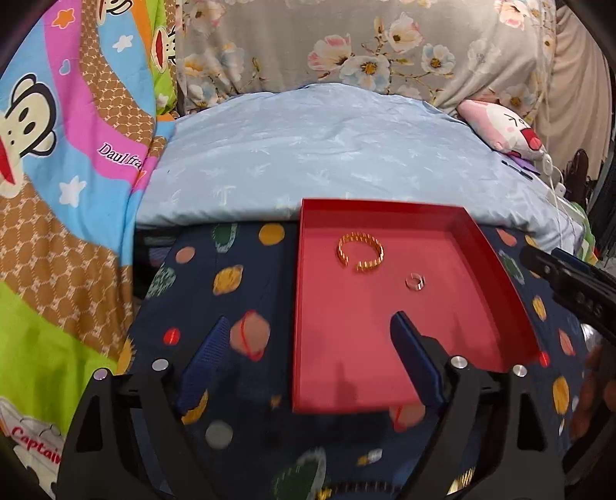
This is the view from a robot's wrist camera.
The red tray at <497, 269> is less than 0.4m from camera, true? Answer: Yes.
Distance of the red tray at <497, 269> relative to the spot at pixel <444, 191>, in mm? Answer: It comes to 188mm.
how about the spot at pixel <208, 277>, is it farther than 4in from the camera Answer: Yes.
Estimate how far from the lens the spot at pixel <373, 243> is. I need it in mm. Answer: Its depth is about 301mm.
